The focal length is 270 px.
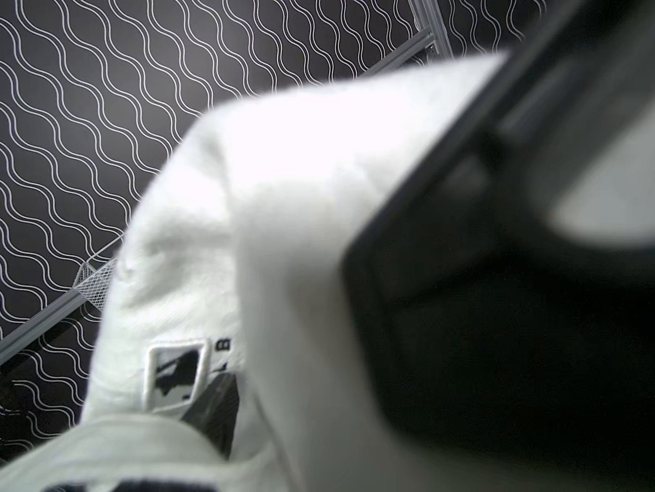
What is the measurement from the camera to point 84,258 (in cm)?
48.4

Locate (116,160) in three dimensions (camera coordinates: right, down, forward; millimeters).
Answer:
(-375, -142, 467)

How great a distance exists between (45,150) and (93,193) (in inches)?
3.39

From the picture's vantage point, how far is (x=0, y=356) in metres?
0.452

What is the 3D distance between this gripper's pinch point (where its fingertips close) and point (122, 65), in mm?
583

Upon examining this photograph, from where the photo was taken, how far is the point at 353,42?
0.577 m

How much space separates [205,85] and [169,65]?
0.206ft

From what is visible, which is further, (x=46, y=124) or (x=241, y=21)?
(x=241, y=21)

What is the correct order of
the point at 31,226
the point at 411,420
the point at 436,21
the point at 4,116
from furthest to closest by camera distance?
1. the point at 436,21
2. the point at 31,226
3. the point at 4,116
4. the point at 411,420

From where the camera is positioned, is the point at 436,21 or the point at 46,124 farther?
the point at 436,21

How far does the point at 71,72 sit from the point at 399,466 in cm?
63.1

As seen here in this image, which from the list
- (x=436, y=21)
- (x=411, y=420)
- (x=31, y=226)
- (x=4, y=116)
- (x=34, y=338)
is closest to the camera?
(x=411, y=420)

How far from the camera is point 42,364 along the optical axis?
1.648ft

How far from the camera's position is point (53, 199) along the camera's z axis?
0.445 meters

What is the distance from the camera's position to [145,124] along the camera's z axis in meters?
0.473

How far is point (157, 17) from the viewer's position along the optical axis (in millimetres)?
442

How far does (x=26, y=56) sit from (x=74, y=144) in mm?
125

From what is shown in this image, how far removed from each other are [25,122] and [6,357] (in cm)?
37.1

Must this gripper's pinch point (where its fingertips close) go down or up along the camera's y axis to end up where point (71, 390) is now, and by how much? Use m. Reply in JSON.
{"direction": "down", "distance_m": 0.220}

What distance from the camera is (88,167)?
1.487 feet

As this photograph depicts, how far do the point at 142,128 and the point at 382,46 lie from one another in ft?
1.720

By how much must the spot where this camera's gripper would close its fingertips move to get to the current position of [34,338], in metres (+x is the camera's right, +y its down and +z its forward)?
(-0.512, 0.106, 0.374)

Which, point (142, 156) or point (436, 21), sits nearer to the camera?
point (142, 156)

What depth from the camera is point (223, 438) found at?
0.219 feet

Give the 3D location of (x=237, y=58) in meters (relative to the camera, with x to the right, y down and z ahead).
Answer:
(-0.172, -0.335, 0.502)

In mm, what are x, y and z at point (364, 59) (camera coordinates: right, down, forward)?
(81, -387, 594)

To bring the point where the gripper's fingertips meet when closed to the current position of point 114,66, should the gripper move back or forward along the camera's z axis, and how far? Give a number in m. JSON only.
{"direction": "forward", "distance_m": 0.335}
